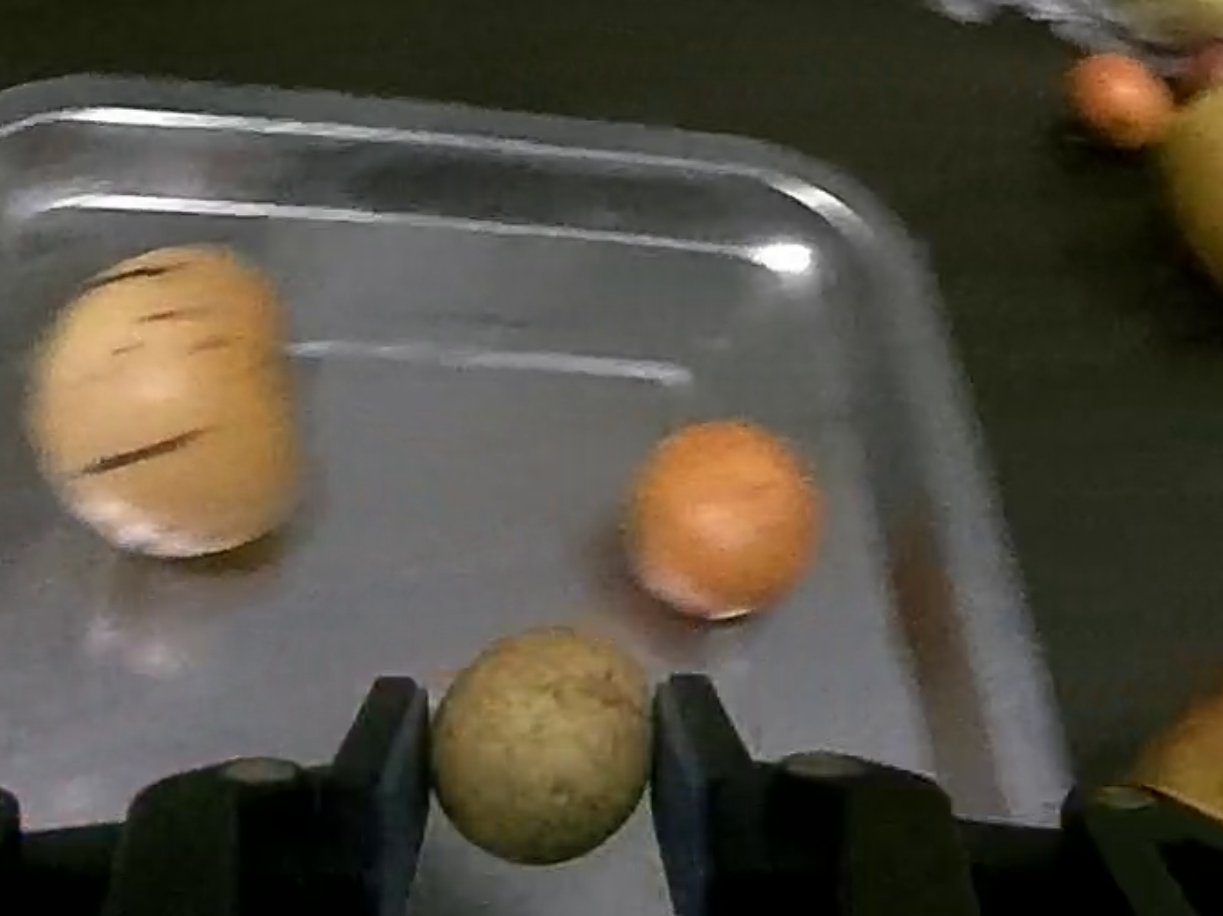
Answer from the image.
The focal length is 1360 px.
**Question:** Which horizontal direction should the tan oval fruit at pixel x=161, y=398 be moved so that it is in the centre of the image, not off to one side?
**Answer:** right

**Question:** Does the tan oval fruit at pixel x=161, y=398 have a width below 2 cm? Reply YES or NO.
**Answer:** NO

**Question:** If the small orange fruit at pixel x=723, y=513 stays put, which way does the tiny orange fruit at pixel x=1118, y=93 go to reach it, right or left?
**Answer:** left

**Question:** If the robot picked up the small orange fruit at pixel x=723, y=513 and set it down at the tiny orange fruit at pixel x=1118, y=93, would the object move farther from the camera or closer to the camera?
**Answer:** farther

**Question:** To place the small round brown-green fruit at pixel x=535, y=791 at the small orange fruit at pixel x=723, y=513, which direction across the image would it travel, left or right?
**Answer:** right

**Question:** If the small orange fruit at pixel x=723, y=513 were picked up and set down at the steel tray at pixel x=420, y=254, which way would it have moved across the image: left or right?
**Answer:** left

